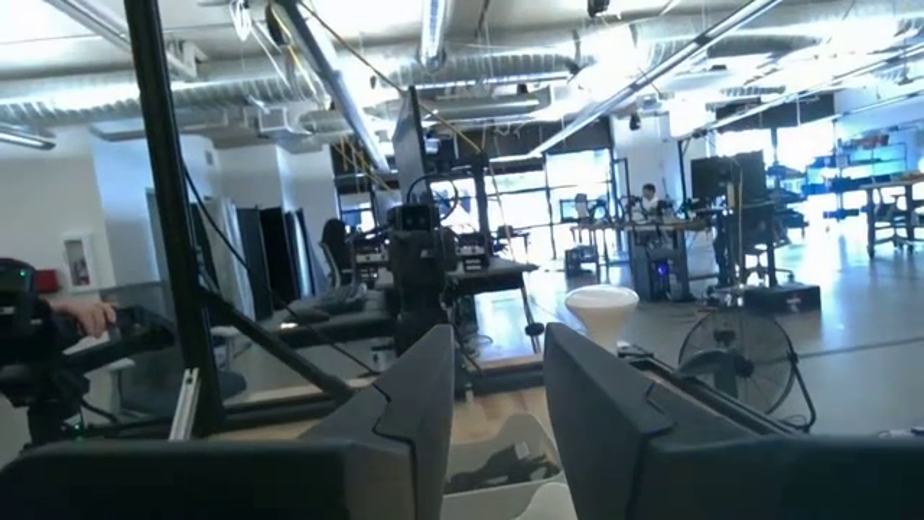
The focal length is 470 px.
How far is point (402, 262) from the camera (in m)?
0.596
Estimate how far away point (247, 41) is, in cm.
410.9
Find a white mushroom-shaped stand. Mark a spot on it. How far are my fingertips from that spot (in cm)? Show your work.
Where the fingertips would meet: at (504, 342), depth ~ 10.9 cm
White mushroom-shaped stand: at (601, 304), depth ~ 59.0 cm
Forward = object depth - fingertip depth = 59.0 - 10.9 = 48.1 cm
Right of the fingertips ~ 16.9 cm
Down from the fingertips ~ 3.4 cm
Straight-line distance = sqrt(forward**2 + right**2 + down**2) = sqrt(48.1**2 + 16.9**2 + 3.4**2) = 51.1 cm
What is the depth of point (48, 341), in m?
0.692
